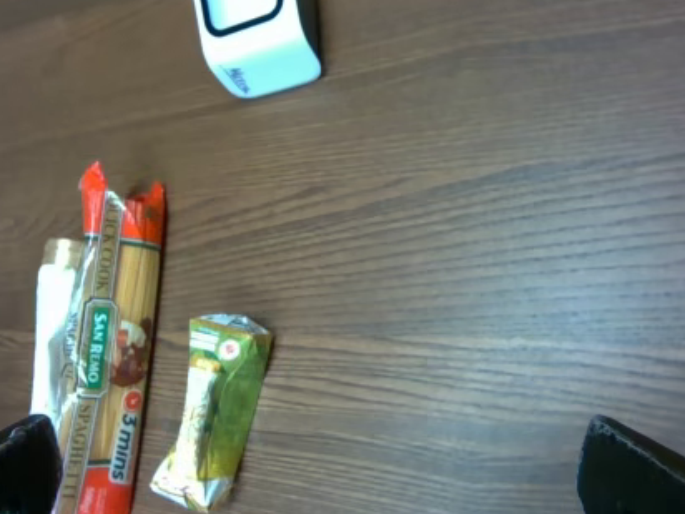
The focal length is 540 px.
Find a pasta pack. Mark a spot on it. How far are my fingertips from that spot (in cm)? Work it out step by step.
Where the fingertips would meet: pixel (314, 447), depth ~ 9.5 cm
Pasta pack: pixel (97, 285), depth ~ 44.5 cm
Forward = object depth - fingertip depth = 44.5 - 9.5 = 35.0 cm
Right of the fingertips ~ -18.1 cm
Down from the fingertips ~ -0.5 cm
Distance = sqrt(forward**2 + right**2 + down**2) = sqrt(35.0**2 + (-18.1)**2 + (-0.5)**2) = 39.4 cm
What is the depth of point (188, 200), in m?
0.495
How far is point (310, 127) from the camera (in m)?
0.458
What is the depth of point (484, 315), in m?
0.364
